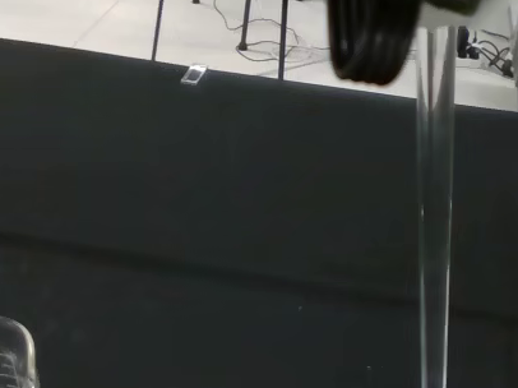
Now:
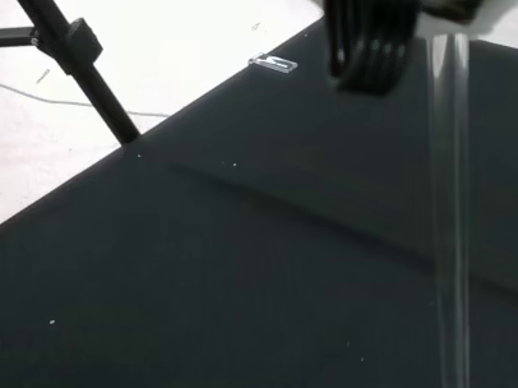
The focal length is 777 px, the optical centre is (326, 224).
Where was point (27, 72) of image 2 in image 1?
out of view
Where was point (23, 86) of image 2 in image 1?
out of view
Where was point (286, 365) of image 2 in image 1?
out of view
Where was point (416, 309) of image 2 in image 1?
out of view
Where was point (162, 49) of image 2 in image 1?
out of view
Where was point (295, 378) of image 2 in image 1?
out of view
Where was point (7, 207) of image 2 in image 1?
out of view
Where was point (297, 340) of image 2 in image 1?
out of view
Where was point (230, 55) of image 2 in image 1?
out of view
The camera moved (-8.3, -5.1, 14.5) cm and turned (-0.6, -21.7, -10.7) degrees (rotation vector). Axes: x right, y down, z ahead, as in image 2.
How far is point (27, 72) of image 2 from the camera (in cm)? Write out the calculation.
Same point in image 1: out of view, so can't triangulate
Depth by eye ≈ 216.7 cm
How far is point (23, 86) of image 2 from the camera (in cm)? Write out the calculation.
Same point in image 1: out of view, so can't triangulate
Depth by eye ≈ 210.4 cm
